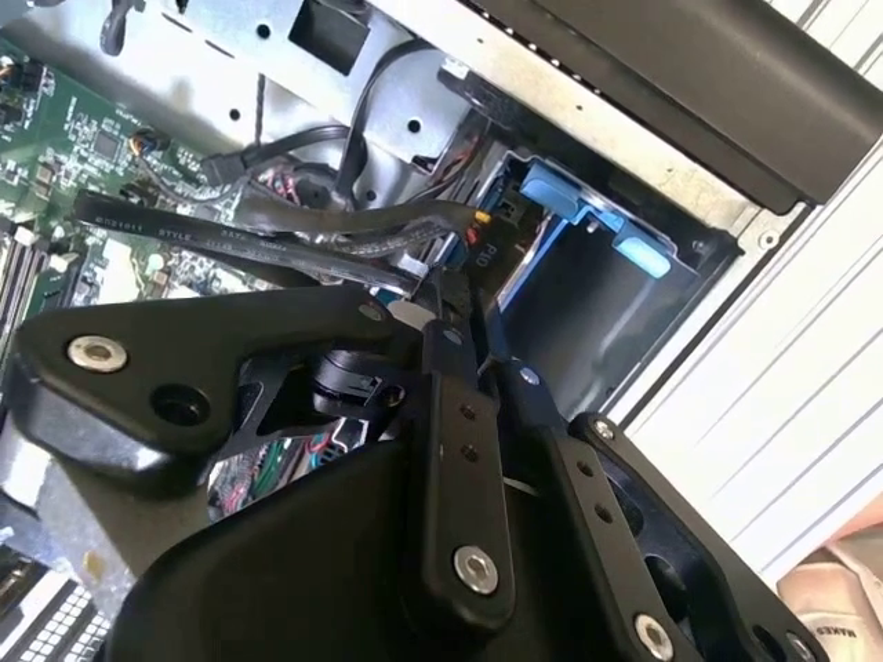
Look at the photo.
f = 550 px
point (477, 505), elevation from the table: 9.7 inches.
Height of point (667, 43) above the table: 6.5 inches.
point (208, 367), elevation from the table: 9.4 inches.
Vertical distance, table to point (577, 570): 9.9 inches.
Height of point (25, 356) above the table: 9.8 inches.
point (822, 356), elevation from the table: 0.0 inches.
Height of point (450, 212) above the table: 5.9 inches.
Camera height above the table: 12.1 inches.
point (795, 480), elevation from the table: 0.0 inches.
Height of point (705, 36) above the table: 6.5 inches.
